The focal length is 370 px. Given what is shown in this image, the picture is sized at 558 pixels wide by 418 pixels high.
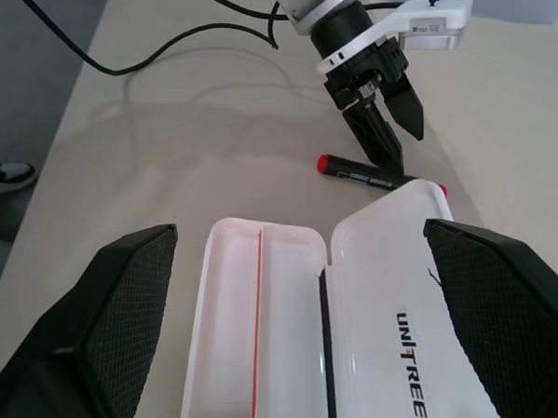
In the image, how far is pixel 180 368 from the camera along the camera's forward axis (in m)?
0.22

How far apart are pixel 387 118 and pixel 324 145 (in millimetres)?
101

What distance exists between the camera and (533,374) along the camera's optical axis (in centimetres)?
6.3

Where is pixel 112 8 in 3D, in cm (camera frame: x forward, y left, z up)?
(42.2, 19.5, 23.5)

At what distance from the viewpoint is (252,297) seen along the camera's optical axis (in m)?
0.25

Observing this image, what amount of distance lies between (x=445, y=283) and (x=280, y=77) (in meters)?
0.35

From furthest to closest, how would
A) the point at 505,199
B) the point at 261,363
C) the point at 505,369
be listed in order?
the point at 505,199 → the point at 261,363 → the point at 505,369

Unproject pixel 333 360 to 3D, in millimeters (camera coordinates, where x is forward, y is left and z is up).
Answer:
(231, -34, -96)

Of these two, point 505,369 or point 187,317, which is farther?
point 187,317

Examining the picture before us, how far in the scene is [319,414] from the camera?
0.22 metres

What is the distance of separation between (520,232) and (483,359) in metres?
0.34

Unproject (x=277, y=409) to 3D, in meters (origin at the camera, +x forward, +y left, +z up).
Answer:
(0.214, 0.001, -0.117)

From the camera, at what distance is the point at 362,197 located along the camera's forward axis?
336 millimetres

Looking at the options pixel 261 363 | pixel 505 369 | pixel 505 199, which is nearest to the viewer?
pixel 505 369

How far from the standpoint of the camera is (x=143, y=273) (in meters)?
0.08

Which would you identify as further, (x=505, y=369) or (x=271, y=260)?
(x=271, y=260)

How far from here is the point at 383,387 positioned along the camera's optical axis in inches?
7.52

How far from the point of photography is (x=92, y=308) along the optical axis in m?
0.06

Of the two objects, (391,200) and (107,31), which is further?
(107,31)

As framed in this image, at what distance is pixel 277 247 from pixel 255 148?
0.10 meters

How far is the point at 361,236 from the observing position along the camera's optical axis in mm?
241

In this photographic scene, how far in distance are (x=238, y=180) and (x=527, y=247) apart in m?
0.26

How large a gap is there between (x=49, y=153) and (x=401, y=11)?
11.59 inches
